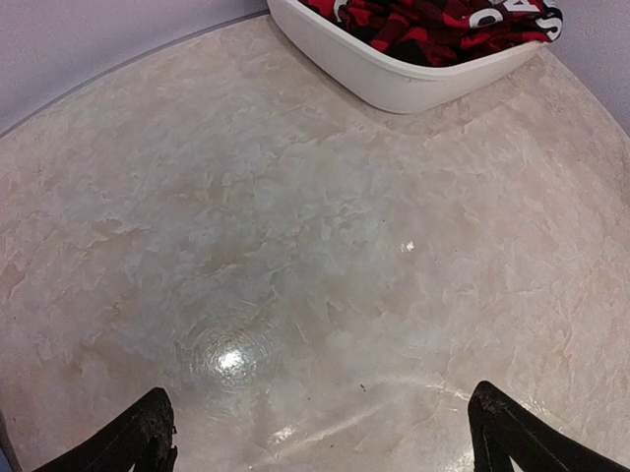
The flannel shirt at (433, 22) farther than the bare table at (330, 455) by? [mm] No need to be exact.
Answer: Just about 99 millimeters.
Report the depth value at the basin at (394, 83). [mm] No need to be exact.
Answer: Estimated at 259 millimeters.
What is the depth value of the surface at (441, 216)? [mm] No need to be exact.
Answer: Roughly 276 millimeters.
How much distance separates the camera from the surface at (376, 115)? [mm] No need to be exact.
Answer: Somewhere near 316 millimeters.
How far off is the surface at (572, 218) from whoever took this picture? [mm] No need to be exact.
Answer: That's 291 millimeters.
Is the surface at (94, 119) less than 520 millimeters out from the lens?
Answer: yes
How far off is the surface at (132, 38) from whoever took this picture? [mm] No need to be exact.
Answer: I'd say 331 millimeters.
